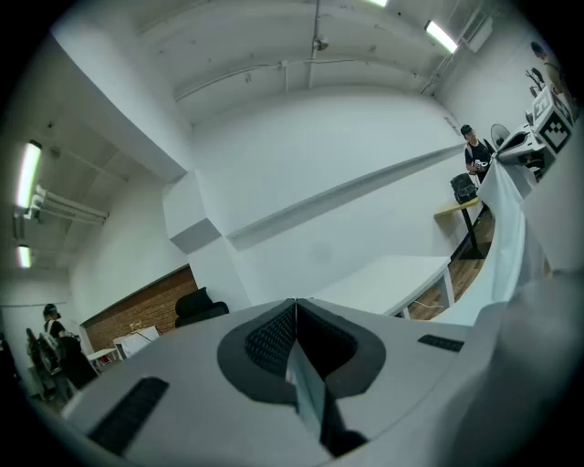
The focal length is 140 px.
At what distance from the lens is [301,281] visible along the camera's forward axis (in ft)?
3.861

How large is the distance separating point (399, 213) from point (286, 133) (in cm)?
148.5

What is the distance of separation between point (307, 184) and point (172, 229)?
3.891 feet

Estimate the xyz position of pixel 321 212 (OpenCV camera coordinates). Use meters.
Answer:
(0.274, -0.185, 1.277)

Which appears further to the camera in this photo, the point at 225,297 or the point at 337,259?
the point at 337,259

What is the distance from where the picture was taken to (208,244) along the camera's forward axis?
1040mm

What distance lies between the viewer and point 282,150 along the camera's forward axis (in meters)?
1.211

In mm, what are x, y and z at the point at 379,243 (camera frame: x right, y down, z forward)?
(854, 114, 1229)

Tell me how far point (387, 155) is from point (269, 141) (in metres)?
1.264

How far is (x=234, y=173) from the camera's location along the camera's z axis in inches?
46.20

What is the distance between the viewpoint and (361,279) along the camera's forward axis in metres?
0.847

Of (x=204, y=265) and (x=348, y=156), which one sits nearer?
(x=204, y=265)

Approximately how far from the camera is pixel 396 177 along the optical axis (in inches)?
53.24

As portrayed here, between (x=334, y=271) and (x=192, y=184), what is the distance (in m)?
1.448

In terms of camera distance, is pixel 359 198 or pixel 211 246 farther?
pixel 359 198

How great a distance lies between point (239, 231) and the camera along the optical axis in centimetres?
112.6

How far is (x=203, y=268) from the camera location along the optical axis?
3.311 ft
